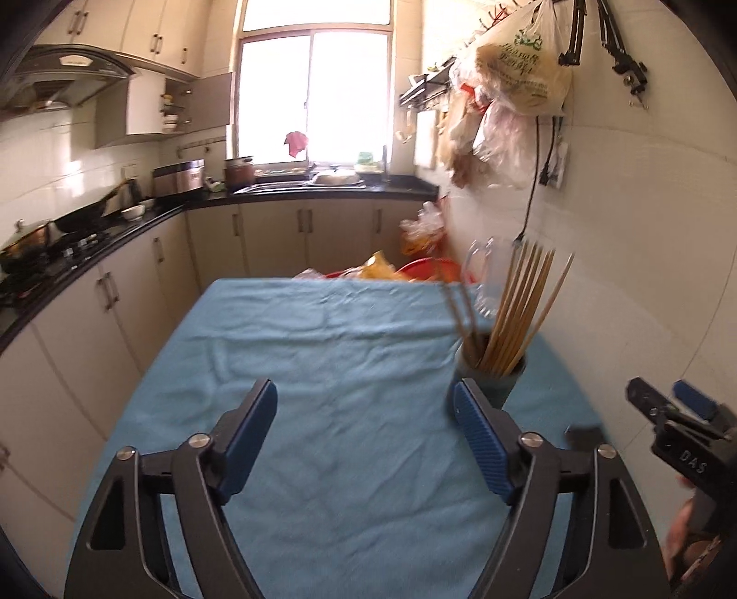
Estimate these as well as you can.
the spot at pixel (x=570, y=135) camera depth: 440mm
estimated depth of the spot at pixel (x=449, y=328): 498mm
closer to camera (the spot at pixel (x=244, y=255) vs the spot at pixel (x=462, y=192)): the spot at pixel (x=462, y=192)
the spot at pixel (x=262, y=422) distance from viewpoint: 96mm
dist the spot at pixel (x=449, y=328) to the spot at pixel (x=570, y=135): 551mm
